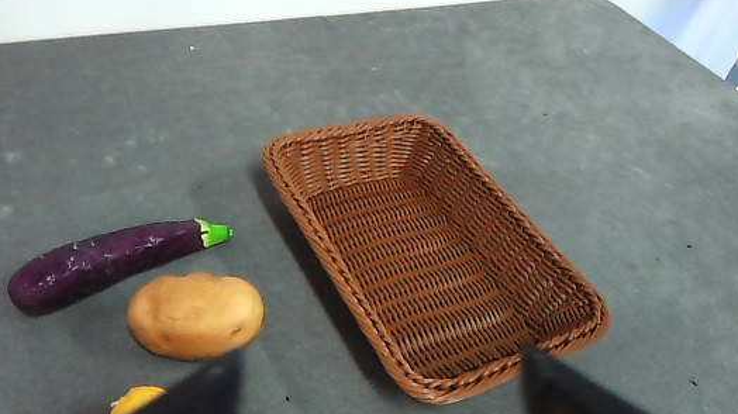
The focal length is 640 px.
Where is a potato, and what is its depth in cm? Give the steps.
Pixel: (195, 316)
Edge pixels: (127, 316), (262, 316)
Apparent span = 262 − 127 = 135 px
Real span ≈ 9.1 cm
Depth = focal length × real span ÷ apparent span = 640 × 9.1 ÷ 135 = 43.1 cm
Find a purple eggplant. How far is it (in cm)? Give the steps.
Pixel: (76, 269)
Edge pixels: (108, 233), (125, 276)
Apparent span = √((125 − 108)² + (276 − 233)²) = 46 px
Real span ≈ 3.5 cm
Depth = focal length × real span ÷ apparent span = 640 × 3.5 ÷ 46 = 48.7 cm
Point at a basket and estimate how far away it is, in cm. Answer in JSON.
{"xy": [451, 280], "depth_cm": 57.0}
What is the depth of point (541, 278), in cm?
54.4
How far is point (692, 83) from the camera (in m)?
0.97
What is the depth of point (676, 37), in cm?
140.2
